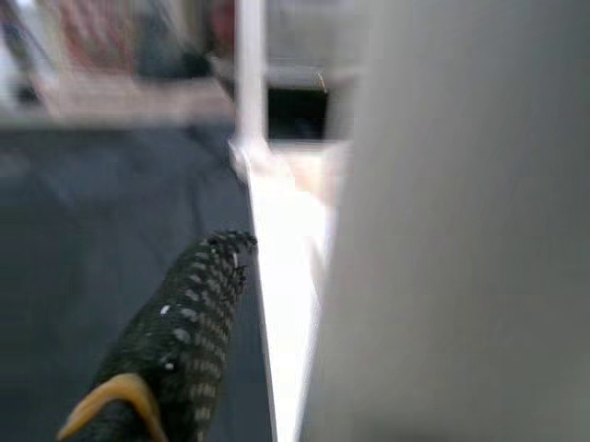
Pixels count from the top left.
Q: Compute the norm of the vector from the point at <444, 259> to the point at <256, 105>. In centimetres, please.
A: ~40.7 centimeters
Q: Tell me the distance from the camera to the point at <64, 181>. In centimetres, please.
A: ~45.0 centimeters
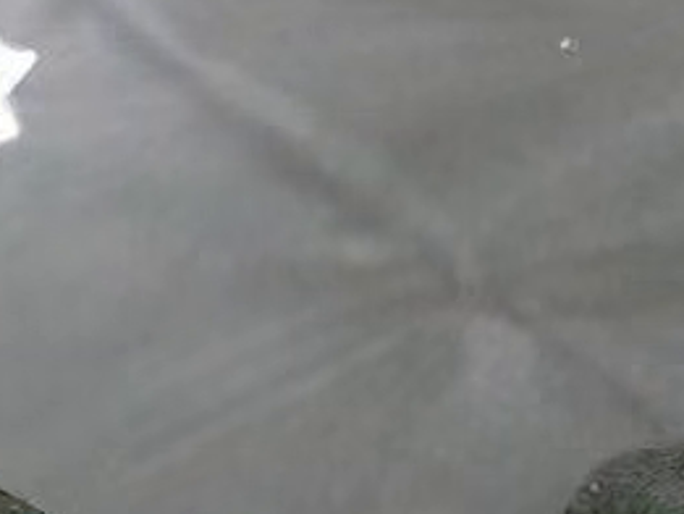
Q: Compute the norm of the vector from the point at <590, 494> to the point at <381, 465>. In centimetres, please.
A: ~2.7 centimeters
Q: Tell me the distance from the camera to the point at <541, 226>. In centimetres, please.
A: ~16.2 centimeters
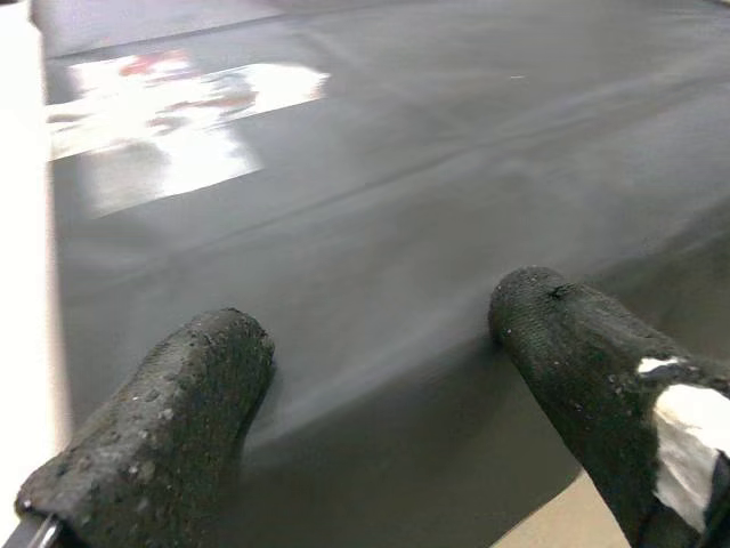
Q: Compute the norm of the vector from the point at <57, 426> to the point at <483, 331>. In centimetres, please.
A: ~9.3 centimeters
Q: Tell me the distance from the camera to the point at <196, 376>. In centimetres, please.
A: ~7.0 centimeters
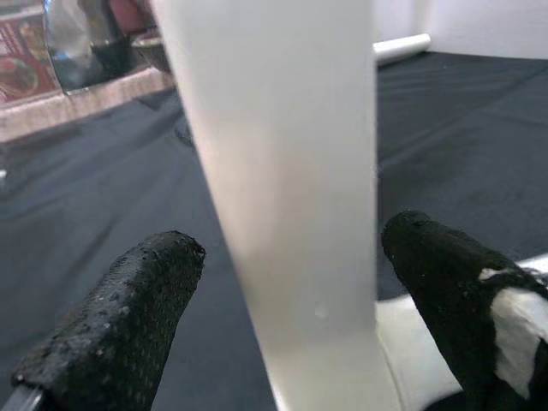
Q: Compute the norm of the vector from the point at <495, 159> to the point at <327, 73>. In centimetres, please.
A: ~25.4 centimeters
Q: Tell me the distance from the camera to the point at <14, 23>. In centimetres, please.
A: ~80.9 centimeters
